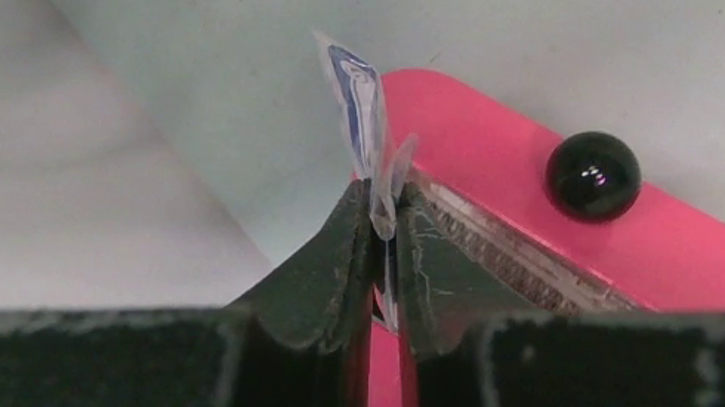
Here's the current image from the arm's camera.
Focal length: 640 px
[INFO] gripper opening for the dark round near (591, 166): 2.9 centimetres
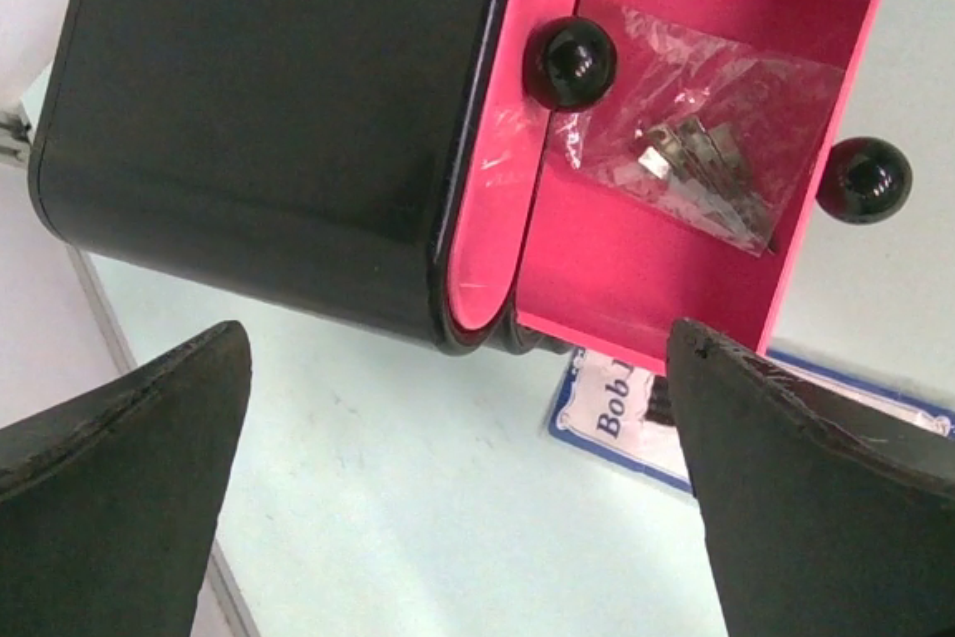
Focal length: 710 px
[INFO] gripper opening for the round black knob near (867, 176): 2.7 centimetres
